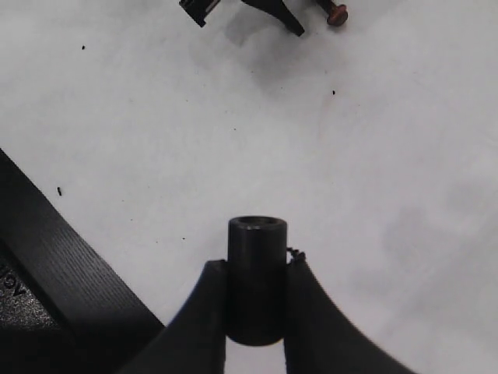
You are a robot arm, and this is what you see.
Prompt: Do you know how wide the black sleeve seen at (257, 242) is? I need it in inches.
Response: 0.6 inches

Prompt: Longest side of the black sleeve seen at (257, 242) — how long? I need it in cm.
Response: 3.5 centimetres

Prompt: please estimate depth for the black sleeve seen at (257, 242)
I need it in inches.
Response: 4.1 inches

